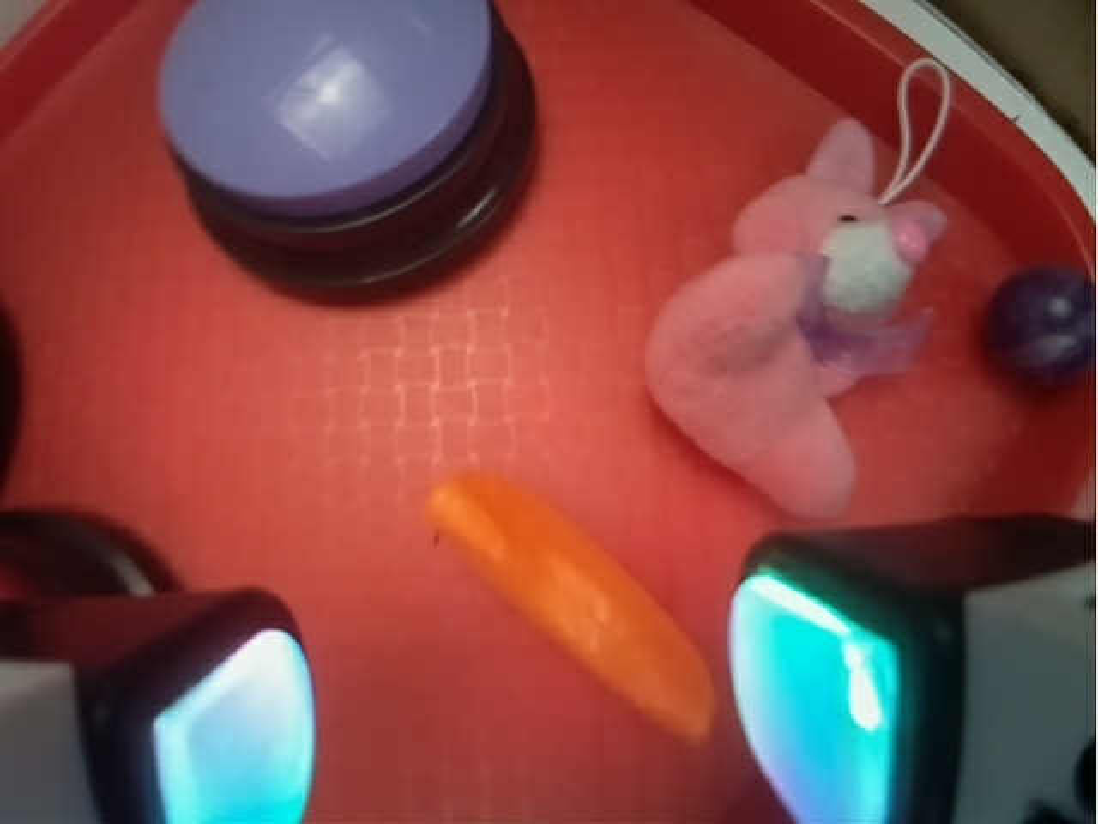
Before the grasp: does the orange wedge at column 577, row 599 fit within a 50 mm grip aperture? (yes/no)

Yes

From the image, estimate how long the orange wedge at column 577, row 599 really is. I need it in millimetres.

Approximately 59 mm

